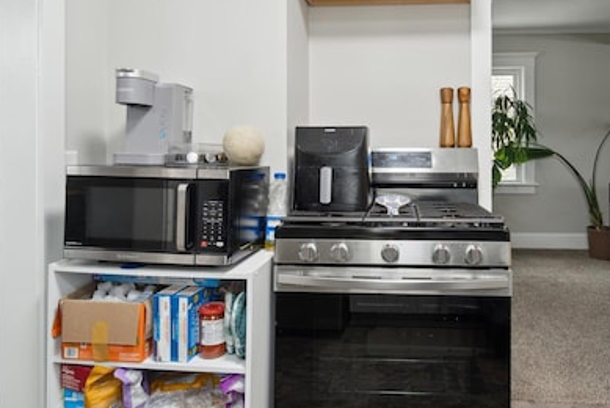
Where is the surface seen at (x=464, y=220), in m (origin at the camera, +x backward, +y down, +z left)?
(-1.54, 0.06, -0.56)

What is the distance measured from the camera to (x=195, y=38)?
6.42ft

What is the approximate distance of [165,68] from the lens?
6.55 feet

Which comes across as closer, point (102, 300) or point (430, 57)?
point (102, 300)

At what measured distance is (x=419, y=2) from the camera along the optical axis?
6.95 feet

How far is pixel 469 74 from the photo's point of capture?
6.94 feet

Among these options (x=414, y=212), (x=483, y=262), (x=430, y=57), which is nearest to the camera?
(x=483, y=262)

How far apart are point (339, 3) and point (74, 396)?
1906 millimetres

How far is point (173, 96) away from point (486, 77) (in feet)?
4.56

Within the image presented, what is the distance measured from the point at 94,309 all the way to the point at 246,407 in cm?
56

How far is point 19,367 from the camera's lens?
1.81 meters

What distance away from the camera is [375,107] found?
88.8 inches

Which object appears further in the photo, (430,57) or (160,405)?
(430,57)

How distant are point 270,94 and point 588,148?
188 inches

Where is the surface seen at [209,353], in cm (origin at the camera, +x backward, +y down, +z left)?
(-159, 47, 29)

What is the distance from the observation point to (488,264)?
4.83 ft

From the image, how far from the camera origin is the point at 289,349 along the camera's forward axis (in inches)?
64.6

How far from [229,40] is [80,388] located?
4.41ft

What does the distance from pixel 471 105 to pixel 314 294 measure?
1186mm

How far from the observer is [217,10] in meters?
1.92

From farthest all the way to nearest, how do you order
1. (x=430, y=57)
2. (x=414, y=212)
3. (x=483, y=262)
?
(x=430, y=57) > (x=414, y=212) > (x=483, y=262)

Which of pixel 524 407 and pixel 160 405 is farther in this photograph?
pixel 524 407

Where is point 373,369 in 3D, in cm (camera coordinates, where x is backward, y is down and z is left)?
(-159, 55, -24)
